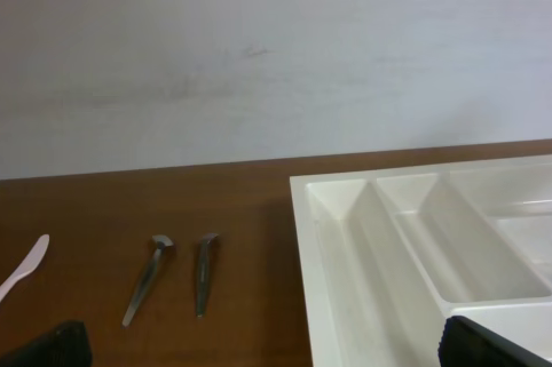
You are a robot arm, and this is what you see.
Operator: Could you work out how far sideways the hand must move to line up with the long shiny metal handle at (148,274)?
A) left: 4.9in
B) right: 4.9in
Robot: A)
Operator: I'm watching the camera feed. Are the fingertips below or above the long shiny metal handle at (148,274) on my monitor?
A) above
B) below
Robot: B)
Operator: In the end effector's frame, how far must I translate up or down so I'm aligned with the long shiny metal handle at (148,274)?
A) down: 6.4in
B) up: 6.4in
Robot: A)
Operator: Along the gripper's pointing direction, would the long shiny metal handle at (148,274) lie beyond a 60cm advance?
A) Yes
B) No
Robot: B)
